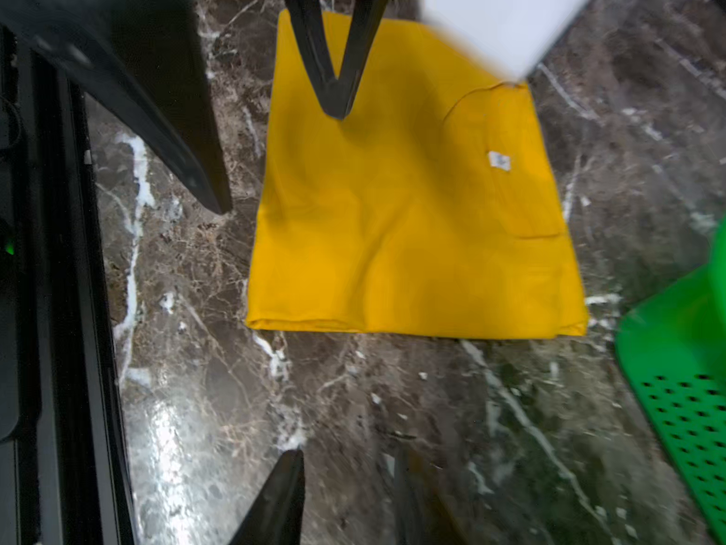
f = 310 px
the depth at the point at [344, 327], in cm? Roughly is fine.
19 cm

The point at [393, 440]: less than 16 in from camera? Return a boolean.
true

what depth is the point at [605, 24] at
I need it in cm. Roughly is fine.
37 cm

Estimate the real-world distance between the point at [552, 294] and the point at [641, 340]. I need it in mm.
52 mm

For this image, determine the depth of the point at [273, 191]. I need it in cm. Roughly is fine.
21 cm

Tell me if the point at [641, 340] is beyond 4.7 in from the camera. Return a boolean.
true

